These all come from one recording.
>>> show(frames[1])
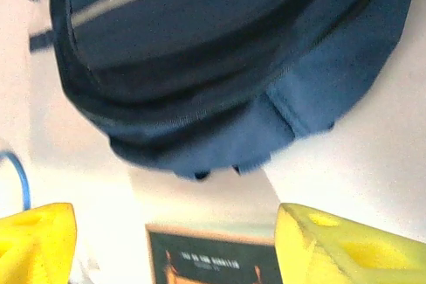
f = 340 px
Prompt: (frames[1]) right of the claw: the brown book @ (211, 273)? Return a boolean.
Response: True

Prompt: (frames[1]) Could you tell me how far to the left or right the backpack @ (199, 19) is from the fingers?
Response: Right 1.5 cm

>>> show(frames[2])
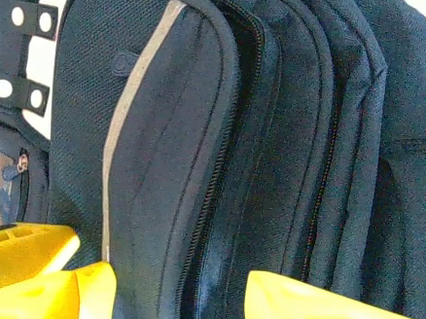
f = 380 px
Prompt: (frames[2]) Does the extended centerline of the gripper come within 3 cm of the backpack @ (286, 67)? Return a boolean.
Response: False

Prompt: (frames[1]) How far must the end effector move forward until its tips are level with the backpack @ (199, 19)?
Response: 15.0 cm

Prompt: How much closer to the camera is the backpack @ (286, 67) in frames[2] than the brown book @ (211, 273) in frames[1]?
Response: 9.1 cm

